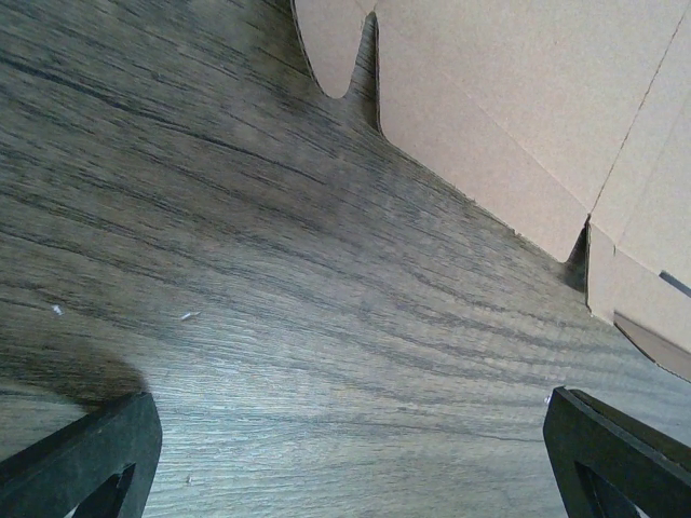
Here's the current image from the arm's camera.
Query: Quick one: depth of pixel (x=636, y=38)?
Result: Somewhere near 17.2 cm.
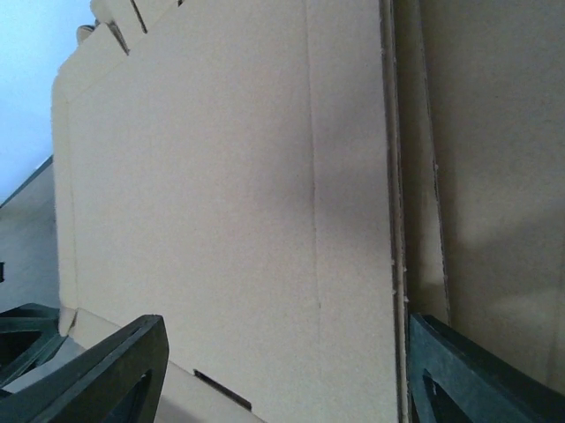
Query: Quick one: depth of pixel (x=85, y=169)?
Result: Somewhere near 31.2 cm.
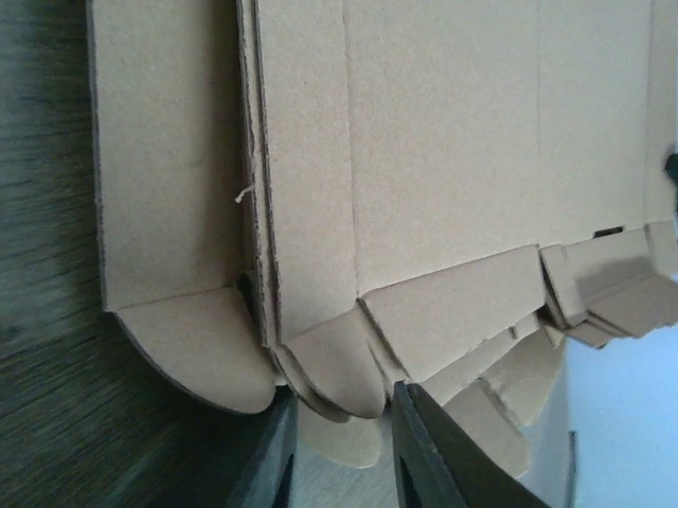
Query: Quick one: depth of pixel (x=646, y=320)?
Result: Somewhere near 21.0 cm.
